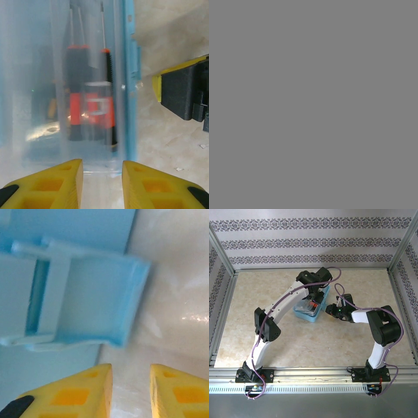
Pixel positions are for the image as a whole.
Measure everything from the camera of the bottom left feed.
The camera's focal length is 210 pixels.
- the blue latch at (71, 299) horizontal side vs hand: left
- gripper advance to level with the blue latch at (71, 299): 19 millimeters
- the blue latch at (71, 299) above/below tool axis (wrist cam): 28 millimeters up
